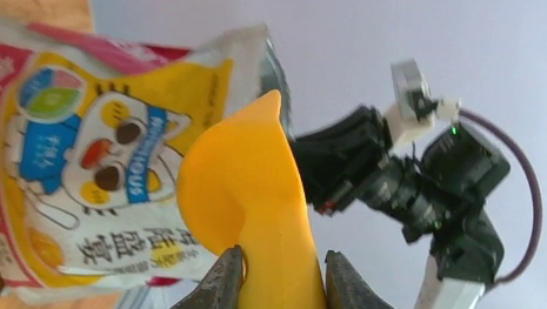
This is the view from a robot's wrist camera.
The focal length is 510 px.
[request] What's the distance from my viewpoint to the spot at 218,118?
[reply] 15.2 inches.
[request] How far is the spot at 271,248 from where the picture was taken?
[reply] 5.2 inches.
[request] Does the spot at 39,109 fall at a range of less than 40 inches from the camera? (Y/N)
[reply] Y.
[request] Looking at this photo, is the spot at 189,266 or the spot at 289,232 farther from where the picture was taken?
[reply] The spot at 189,266.
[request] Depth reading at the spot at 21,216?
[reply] 17.0 inches.
